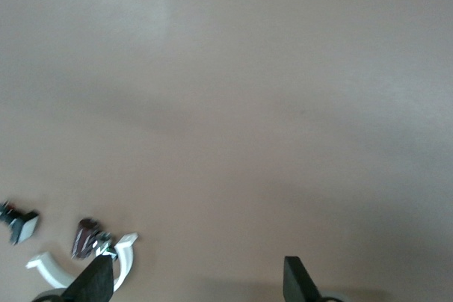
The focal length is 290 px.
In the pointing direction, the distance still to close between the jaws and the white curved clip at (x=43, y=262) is 12 inches.
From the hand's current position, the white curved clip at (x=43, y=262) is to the left.
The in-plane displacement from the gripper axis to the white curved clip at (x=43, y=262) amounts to 11 inches left and 5 inches down.
